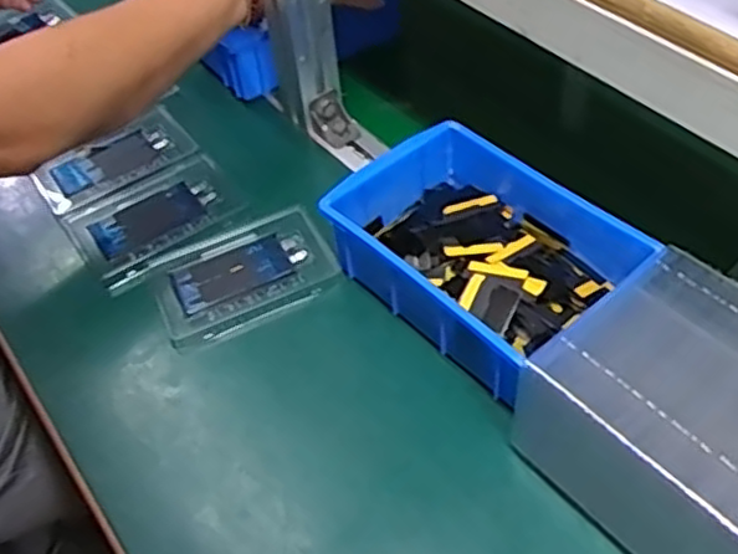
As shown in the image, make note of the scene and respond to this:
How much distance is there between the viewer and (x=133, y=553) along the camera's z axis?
44.8 centimetres

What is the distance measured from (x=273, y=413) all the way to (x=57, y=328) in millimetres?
188

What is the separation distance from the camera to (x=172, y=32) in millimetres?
567

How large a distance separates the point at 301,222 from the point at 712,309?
0.30 meters

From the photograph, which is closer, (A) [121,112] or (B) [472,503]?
(B) [472,503]

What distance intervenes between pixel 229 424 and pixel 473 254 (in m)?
0.20

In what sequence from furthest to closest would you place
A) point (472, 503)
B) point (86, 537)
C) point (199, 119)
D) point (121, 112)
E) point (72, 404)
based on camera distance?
point (86, 537), point (199, 119), point (121, 112), point (72, 404), point (472, 503)

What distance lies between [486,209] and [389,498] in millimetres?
223

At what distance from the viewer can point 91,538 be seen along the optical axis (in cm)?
110.8

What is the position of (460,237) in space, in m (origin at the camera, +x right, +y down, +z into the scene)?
(0.064, -0.027, 0.546)

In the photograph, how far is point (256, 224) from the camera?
603 millimetres

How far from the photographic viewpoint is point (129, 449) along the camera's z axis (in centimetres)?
47.9

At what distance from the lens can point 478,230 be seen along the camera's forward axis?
555mm

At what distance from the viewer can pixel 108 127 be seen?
1.855 feet

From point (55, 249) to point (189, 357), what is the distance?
0.16 m

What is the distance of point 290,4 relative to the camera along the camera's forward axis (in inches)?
23.43

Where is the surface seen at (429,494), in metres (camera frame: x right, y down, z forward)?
(0.036, 0.129, 0.459)

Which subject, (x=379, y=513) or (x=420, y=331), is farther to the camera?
(x=420, y=331)

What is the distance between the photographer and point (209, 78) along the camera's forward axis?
2.548ft

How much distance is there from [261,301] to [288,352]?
4.8cm

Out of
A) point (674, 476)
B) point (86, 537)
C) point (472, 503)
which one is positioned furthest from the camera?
point (86, 537)

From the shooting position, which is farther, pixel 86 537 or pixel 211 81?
pixel 86 537

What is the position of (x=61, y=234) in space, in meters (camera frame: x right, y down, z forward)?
(-0.240, -0.033, 0.607)
